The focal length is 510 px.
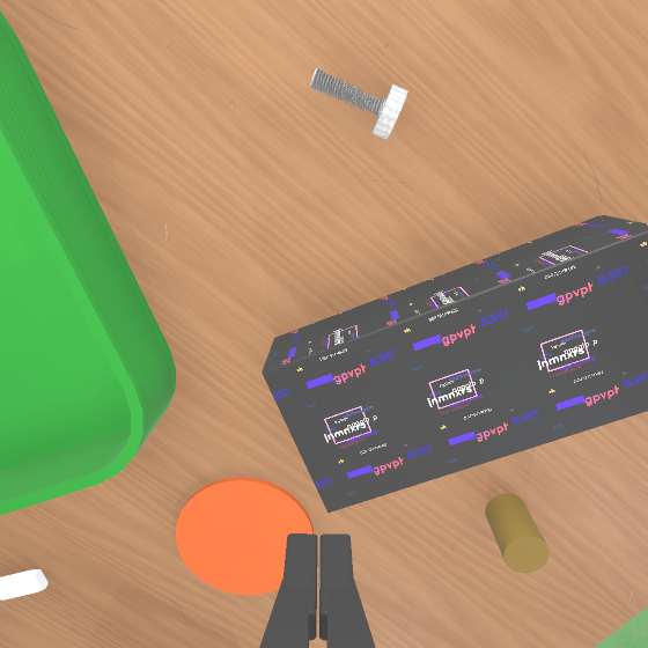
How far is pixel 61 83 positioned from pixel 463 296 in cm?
22.9

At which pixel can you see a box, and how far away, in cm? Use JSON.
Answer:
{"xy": [470, 363], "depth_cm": 24.4}

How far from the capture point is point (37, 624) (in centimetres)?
37.2

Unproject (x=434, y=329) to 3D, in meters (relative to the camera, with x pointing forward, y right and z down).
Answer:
(0.239, 0.052, 0.002)

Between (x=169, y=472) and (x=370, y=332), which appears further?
(x=169, y=472)

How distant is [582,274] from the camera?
0.754 feet

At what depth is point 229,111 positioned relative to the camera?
0.861ft

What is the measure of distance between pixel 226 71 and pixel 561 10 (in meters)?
0.17

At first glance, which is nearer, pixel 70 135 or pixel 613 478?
pixel 70 135

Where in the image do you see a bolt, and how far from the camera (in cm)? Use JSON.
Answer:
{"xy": [367, 102], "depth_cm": 24.6}

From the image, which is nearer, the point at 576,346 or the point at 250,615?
the point at 576,346

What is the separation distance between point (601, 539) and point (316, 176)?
29.7cm

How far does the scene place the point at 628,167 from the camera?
265mm

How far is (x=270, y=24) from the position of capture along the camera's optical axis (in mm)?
250

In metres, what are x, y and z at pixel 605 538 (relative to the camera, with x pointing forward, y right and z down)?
(0.336, 0.186, 0.141)

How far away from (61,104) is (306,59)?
128 mm

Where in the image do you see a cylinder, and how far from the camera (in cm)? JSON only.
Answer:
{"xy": [516, 534], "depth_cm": 29.3}

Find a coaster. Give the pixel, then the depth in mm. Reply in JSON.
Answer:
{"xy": [240, 534], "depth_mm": 338}

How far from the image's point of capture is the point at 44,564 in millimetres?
355

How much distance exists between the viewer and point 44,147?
0.24 metres

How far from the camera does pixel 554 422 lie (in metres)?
0.25

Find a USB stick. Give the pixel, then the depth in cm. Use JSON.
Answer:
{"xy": [22, 583], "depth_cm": 35.1}
